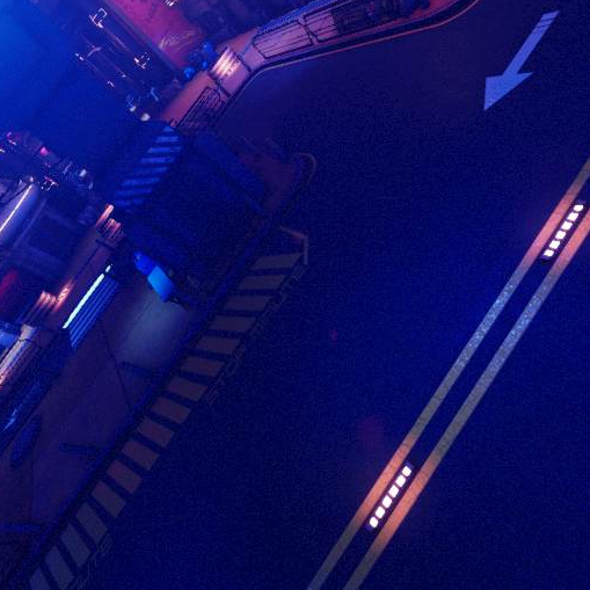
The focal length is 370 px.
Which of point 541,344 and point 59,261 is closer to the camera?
point 541,344

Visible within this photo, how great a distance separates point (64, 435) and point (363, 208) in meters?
13.4

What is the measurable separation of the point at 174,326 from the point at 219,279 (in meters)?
2.32

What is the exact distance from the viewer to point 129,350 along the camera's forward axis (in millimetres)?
14033

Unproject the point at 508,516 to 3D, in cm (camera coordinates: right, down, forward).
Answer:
(278, 287, 465)

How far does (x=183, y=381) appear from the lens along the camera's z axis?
11.1 meters

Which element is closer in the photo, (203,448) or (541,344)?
(541,344)

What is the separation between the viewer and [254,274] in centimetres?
1136

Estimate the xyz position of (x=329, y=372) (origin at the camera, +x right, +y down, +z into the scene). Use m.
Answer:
(0.75, 1.61, 7.69)

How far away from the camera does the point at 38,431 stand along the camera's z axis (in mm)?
15789

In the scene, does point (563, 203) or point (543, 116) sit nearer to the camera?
point (563, 203)

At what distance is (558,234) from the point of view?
229 inches

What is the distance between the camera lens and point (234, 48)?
88.7 feet

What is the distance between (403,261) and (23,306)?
28.7m

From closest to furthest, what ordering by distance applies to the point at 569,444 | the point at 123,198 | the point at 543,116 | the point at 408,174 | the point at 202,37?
the point at 569,444 < the point at 543,116 < the point at 408,174 < the point at 123,198 < the point at 202,37

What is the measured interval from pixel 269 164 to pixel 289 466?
10.6m

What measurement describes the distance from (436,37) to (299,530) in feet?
44.3

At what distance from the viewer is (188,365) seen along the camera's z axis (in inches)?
446

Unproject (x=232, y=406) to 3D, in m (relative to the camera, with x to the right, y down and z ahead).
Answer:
(-1.49, 2.71, 9.17)

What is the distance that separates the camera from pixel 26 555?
1179cm

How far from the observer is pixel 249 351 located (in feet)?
31.9

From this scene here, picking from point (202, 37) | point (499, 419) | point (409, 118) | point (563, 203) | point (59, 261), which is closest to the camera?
point (499, 419)

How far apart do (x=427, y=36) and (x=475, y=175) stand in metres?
6.83
